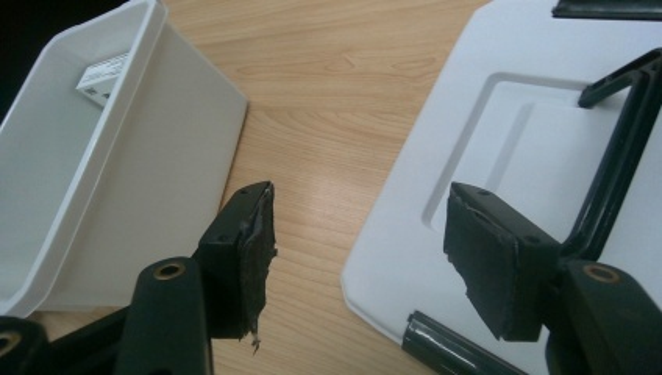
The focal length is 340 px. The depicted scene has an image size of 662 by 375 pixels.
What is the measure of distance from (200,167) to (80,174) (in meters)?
0.098

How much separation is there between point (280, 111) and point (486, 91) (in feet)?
0.619

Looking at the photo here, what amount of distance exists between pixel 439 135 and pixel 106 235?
0.227 meters

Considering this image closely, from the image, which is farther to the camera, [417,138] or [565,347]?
[417,138]

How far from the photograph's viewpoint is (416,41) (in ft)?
0.945

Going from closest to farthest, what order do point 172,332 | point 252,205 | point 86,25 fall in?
point 172,332
point 252,205
point 86,25

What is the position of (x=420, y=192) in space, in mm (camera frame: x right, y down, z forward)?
(56, 4, 209)

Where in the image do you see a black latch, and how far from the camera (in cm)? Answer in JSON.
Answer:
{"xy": [445, 344], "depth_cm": 17.0}

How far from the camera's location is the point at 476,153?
0.207 meters

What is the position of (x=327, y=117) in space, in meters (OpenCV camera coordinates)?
(-0.003, -0.061, 0.302)

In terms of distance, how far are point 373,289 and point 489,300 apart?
12.4 cm

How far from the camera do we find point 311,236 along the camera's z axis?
0.864 feet

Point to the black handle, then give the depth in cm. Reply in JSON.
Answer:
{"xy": [615, 147], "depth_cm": 13.9}

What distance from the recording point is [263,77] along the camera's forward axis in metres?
0.363

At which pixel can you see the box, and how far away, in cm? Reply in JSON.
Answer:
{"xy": [105, 74], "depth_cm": 32.3}

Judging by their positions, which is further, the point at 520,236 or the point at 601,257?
the point at 601,257

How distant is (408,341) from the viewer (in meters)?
0.180

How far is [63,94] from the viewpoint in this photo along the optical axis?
1.104 feet

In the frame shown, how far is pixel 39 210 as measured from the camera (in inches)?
12.48

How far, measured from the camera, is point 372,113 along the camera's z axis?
0.281 metres
